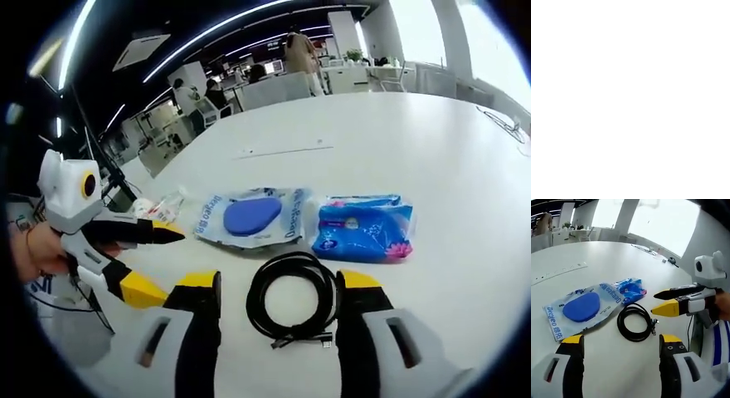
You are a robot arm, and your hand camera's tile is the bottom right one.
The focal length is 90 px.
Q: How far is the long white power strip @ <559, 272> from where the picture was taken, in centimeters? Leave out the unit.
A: 27.8
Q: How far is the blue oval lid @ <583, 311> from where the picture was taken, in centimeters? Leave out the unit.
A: 19.3
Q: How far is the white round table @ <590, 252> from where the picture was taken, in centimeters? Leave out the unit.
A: 51.1
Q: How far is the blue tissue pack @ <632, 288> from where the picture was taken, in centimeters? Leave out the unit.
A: 33.4
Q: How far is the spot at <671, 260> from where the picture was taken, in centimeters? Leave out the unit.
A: 125.8
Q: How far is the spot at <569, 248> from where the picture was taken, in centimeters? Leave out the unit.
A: 48.5
